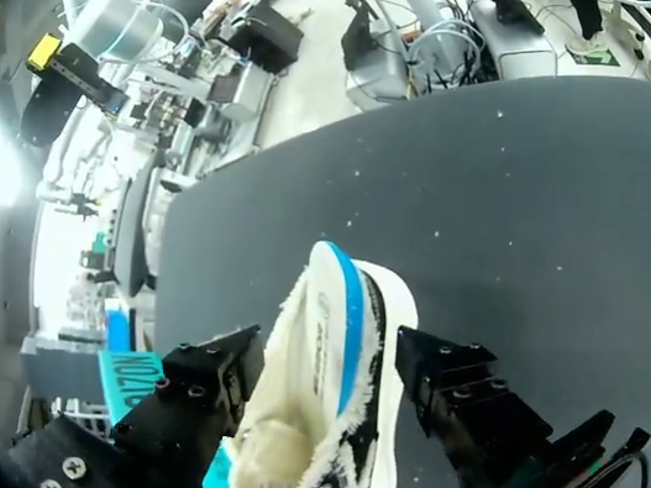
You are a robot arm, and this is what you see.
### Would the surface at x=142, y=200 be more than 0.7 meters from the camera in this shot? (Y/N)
Y

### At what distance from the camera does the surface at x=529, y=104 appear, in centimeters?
About 12.4 centimeters.

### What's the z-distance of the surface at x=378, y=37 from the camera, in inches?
Approximately 30.4 inches.

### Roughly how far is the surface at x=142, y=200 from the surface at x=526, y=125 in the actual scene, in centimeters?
Roughly 131.4 centimeters.

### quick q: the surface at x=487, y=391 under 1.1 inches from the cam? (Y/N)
N

